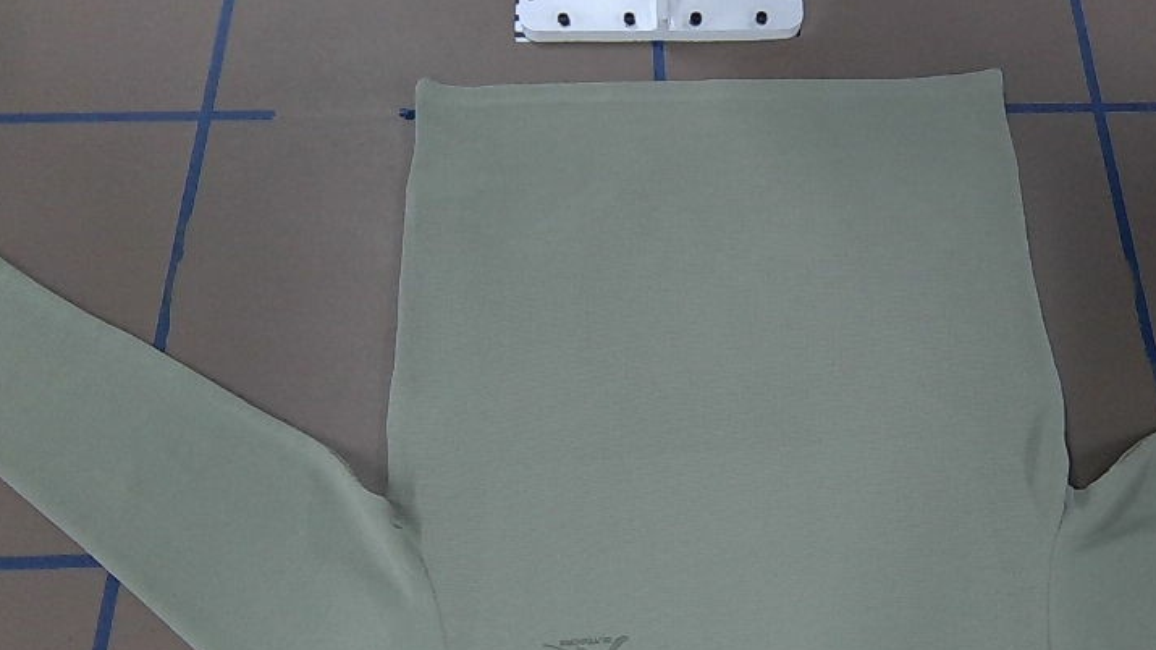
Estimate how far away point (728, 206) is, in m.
0.96
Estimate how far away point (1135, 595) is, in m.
0.83
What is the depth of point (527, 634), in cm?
80.1
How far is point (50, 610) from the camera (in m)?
0.79
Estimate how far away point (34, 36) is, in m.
1.01
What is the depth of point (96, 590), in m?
0.80
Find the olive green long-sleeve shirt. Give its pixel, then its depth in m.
(728, 455), 0.860 m
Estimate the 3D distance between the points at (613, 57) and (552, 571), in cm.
48.3
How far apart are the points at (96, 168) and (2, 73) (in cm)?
13.5
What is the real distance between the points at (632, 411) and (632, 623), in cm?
16.7
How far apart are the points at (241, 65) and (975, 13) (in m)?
0.68
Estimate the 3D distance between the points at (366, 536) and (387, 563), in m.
0.03
